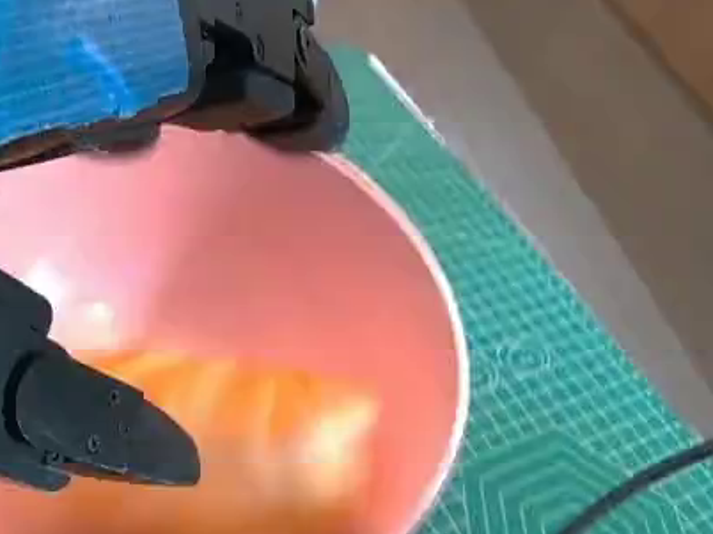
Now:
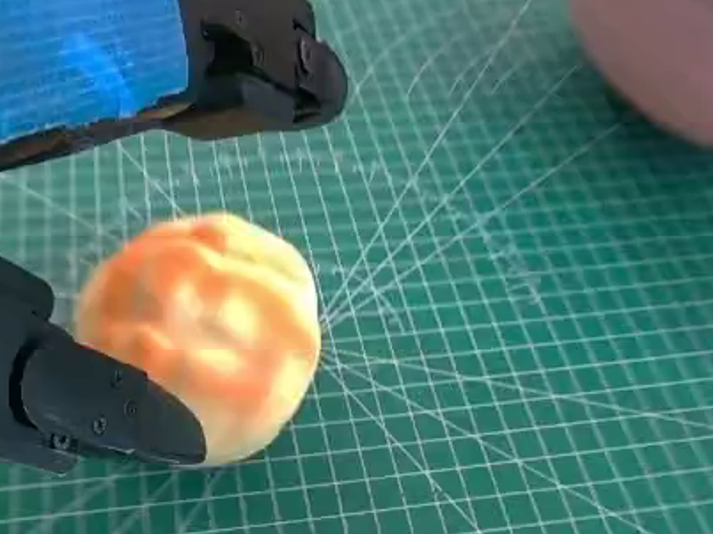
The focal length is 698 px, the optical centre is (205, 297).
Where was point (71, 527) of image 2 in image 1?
out of view
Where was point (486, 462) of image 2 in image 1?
out of view
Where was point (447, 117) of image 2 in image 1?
out of view
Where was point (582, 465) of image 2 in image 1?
out of view
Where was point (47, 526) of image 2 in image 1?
out of view
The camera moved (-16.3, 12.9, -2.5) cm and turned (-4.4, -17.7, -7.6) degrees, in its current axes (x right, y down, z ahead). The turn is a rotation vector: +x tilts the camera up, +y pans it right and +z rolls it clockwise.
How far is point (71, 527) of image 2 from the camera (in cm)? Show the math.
Same point in image 1: out of view, so can't triangulate
Depth ≈ 20.2 cm
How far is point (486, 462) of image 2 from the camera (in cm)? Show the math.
Same point in image 1: out of view, so can't triangulate
Depth ≈ 21.6 cm
